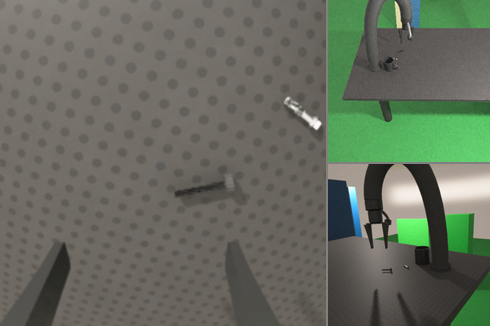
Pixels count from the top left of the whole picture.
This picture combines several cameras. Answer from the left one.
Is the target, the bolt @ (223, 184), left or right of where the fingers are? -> right
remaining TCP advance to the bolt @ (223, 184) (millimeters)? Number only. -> 90
